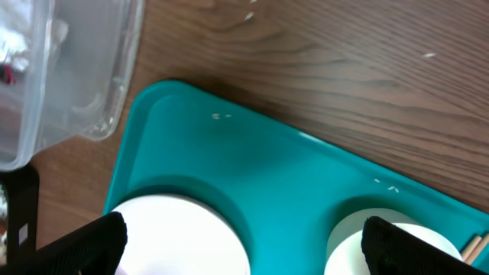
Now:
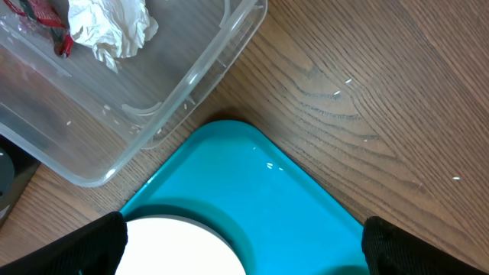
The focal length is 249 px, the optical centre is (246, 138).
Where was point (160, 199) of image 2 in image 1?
[139, 183]
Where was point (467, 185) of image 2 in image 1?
[447, 58]
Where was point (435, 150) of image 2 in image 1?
[386, 32]
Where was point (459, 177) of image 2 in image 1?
[433, 53]
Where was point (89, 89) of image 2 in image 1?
[44, 105]
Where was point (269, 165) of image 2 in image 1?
[215, 116]
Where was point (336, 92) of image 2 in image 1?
[247, 16]
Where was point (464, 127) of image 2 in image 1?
out of view
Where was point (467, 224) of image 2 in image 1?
[471, 105]
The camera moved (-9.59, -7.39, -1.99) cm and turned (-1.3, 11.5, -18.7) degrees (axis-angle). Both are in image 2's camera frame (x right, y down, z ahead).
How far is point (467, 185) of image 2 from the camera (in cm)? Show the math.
Same point in image 1: (447, 58)
Lens distortion: small
Without the rotation = (447, 58) rotated by (1.3, -11.5, 18.7) degrees = (390, 115)
Shift in x = 390 - 467 = -77 px
Pixels from centre = 390 - 246 = 144 px
Depth = (focal length * move right - pixels from centre * move ahead) / shift = (249 * (-9.59) - 144 * (-1.99)) / (-77) = (-2387.91 - (-286.56)) / (-77) = -2101.35 / (-77) = 27.3 cm
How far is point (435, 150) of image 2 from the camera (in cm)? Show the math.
Same point in image 1: (386, 32)
Lens distortion: small
Without the rotation = (386, 32) rotated by (1.3, -11.5, 18.7) degrees = (352, 74)
Shift in x = 352 - 435 = -83 px
Pixels from centre = 352 - 246 = 106 px
Depth = (focal length * move right - pixels from centre * move ahead) / shift = (249 * (-9.59) - 106 * (-1.99)) / (-83) = (-2387.91 - (-210.94)) / (-83) = -2176.97 / (-83) = 26.2 cm
